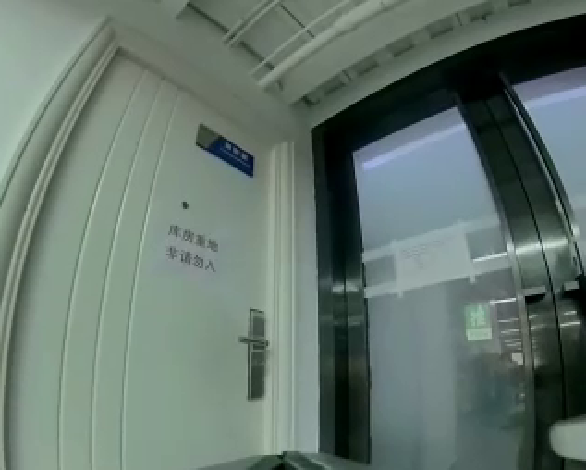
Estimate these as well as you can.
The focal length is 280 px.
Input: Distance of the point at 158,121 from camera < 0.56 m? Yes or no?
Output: No.
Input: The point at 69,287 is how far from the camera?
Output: About 0.576 m.
